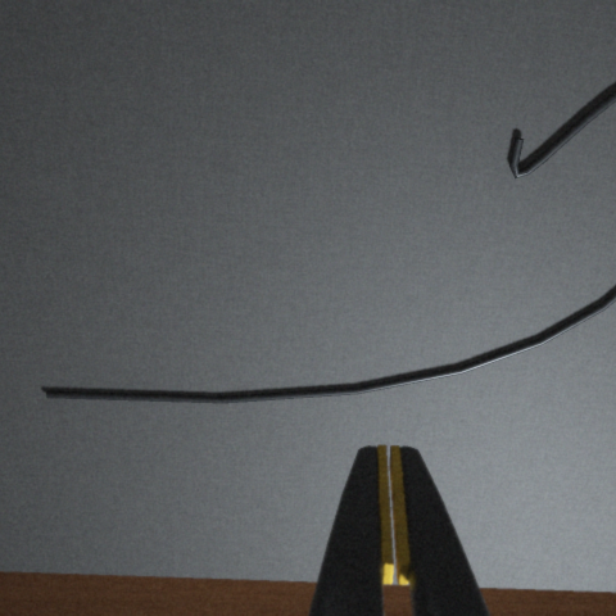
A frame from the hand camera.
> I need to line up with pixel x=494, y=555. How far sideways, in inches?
3.2 inches right
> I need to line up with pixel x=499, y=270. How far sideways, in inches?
2.4 inches right
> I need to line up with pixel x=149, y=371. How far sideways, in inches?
4.7 inches left
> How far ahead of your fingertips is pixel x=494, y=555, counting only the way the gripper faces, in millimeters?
135 millimeters
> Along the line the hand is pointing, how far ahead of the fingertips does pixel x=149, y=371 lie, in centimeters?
13.0 centimeters
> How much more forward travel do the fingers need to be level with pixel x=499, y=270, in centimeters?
13.6 centimeters
